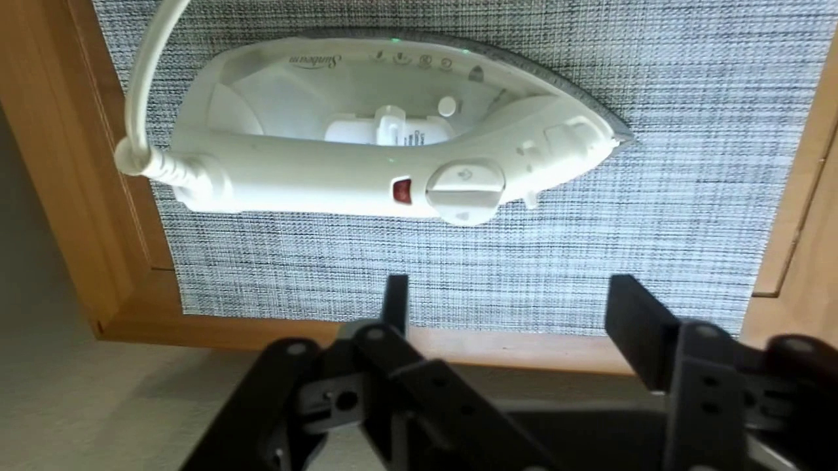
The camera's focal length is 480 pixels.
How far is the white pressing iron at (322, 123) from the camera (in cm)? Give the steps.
Actual size ≈ 20.2 cm
Endpoints: (125, 96), (600, 163)
Apparent size = √((600 - 125)² + (163 - 96)²) = 480 px
Distance from the camera = focal length · actual size / apparent size = 480 · 20.2 / 480 = 20.2 cm
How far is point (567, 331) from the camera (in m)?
0.378
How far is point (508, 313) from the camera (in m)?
0.377
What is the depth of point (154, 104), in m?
0.335
